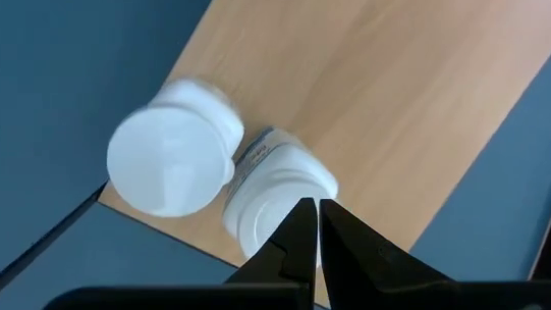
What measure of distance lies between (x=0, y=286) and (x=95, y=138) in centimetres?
12.5

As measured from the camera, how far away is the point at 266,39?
0.182 meters

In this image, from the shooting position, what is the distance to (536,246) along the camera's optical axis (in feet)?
0.971

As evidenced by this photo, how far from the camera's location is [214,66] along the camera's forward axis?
0.181 metres

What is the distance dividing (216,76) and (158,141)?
91mm

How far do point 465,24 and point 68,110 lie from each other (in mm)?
252

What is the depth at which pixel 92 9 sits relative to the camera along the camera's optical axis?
0.206 m

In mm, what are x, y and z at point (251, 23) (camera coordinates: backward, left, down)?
(-180, 13, -70)

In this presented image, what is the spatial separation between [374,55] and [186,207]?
5.55 inches

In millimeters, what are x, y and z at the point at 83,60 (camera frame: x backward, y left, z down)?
(-211, 119, -58)

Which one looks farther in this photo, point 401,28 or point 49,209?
point 49,209

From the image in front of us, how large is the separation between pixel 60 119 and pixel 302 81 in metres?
0.156

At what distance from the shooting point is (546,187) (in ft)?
0.927

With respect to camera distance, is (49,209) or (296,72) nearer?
(296,72)

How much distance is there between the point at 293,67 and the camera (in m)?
0.187

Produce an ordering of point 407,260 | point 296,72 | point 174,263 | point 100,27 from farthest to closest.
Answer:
point 174,263, point 100,27, point 296,72, point 407,260

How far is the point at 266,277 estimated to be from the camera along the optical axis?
6.0 centimetres

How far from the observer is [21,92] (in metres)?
0.211

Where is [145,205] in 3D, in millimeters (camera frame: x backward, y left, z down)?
(-107, 41, 16)

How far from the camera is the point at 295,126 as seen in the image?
19.4 centimetres

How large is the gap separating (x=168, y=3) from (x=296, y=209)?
17.5cm

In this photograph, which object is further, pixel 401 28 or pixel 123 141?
pixel 401 28

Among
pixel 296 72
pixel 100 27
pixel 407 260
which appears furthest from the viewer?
pixel 100 27
